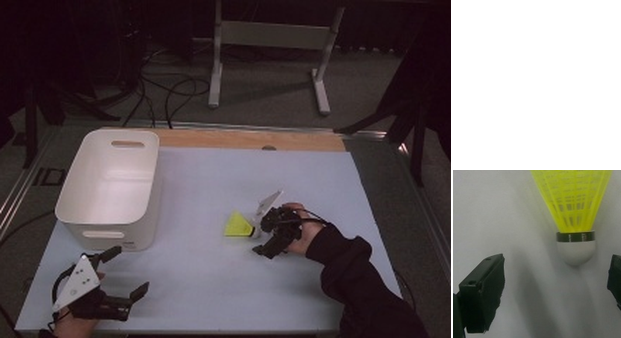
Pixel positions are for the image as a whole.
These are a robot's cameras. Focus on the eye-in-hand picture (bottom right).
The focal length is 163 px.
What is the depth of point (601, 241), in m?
0.132
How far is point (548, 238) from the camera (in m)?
0.131
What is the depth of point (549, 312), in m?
0.125
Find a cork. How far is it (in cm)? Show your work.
Pixel: (575, 250)
Edge pixels: (558, 249), (595, 248)
Size in the image = √((595 - 558)² + (249 - 248)²) = 37 px
Actual size ≈ 2.5 cm
Depth = focal length × actual size / size in the image = 163 × 2.5 / 37 = 11.0 cm
